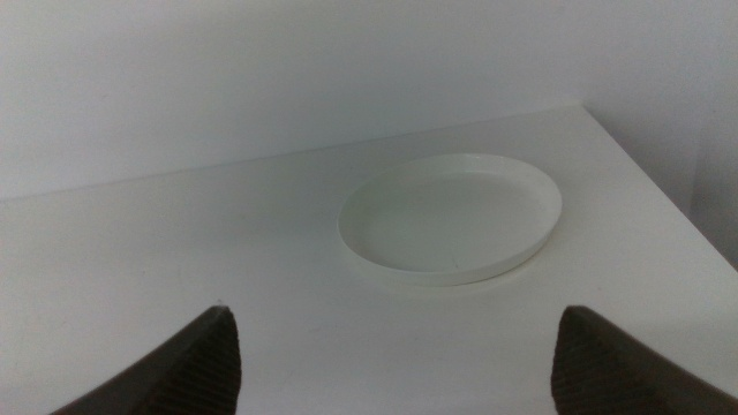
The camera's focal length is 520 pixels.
the white bowl @ [449, 217] depth estimate = 45.0 cm
sensor-to-surface at [81, 146] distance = 63.9 cm
range to the surface at [665, 247] = 37.2 cm
the surface at [679, 97]/the surface at [318, 264] farther from lens = the surface at [679, 97]
closer: the surface at [309, 355] or the surface at [472, 167] = the surface at [309, 355]
point-to-point distance the white bowl @ [449, 217]–the surface at [615, 281] = 14.3 cm
